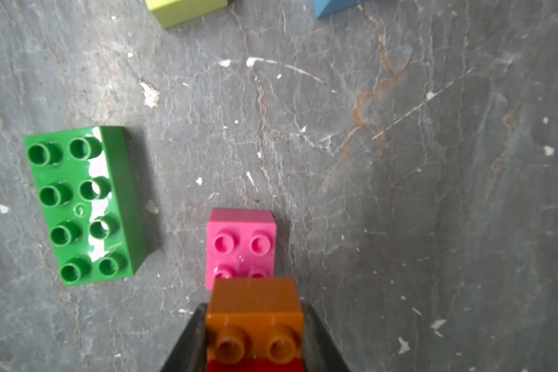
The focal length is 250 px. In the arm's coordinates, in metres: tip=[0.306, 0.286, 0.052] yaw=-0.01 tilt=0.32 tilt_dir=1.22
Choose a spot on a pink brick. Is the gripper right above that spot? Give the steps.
Pink brick: at (241, 241)
Spot straight below the gripper: (260, 315)
Offset right in the picture ≈ -0.006 m
Offset up in the picture ≈ 0.019 m
Picture right, in the arm's axes = (cos(yaw), sin(yaw)) = (cos(-0.01), sin(-0.01)) = (1.000, -0.010)
Picture up, in the arm's axes = (-sin(yaw), cos(yaw)) = (0.010, 1.000)
Move = offset right × picture right + offset up × picture up = -0.006 × (1.000, -0.010) + 0.019 × (0.010, 1.000) = (-0.006, 0.019) m
Target = tip + move = (0.306, 0.286) + (-0.006, 0.019) = (0.300, 0.305) m
Distance to move = √((-0.006)² + 0.019²) = 0.01992 m
Lined up (within 0.02 m)? 0.01992 < 0.02, so yes
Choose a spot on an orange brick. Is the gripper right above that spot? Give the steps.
Orange brick: at (255, 316)
Spot straight below the gripper: (260, 315)
Offset right in the picture ≈ -0.003 m
Offset up in the picture ≈ 0.010 m
Picture right, in the arm's axes = (cos(yaw), sin(yaw)) = (cos(-0.01), sin(-0.01)) = (1.000, -0.010)
Picture up, in the arm's axes = (-sin(yaw), cos(yaw)) = (0.010, 1.000)
Move = offset right × picture right + offset up × picture up = -0.003 × (1.000, -0.010) + 0.010 × (0.010, 1.000) = (-0.003, 0.010) m
Target = tip + move = (0.306, 0.286) + (-0.003, 0.010) = (0.303, 0.296) m
Distance to move = √((-0.003)² + 0.010²) = 0.010 m
Lined up (within 0.02 m)? 0.010 < 0.02, so yes
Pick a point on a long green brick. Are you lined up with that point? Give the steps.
Long green brick: at (79, 161)
Spot straight below the gripper: (260, 315)
Offset right in the picture ≈ -0.074 m
Offset up in the picture ≈ 0.053 m
Picture right, in the arm's axes = (cos(yaw), sin(yaw)) = (cos(-0.01), sin(-0.01)) = (1.000, -0.010)
Picture up, in the arm's axes = (-sin(yaw), cos(yaw)) = (0.010, 1.000)
Move = offset right × picture right + offset up × picture up = -0.074 × (1.000, -0.010) + 0.053 × (0.010, 1.000) = (-0.073, 0.054) m
Target = tip + move = (0.306, 0.286) + (-0.073, 0.054) = (0.233, 0.340) m
Distance to move = √((-0.073)² + 0.054²) = 0.091 m
Lined up (within 0.02 m)? 0.091 ≥ 0.02, so no
